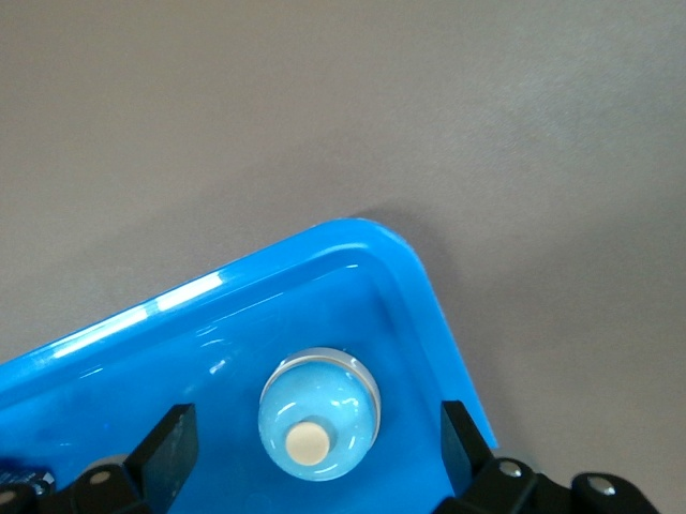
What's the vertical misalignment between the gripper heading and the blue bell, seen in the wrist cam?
Down by 1.5 cm
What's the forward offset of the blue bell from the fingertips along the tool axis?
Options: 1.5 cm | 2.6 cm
2.6 cm
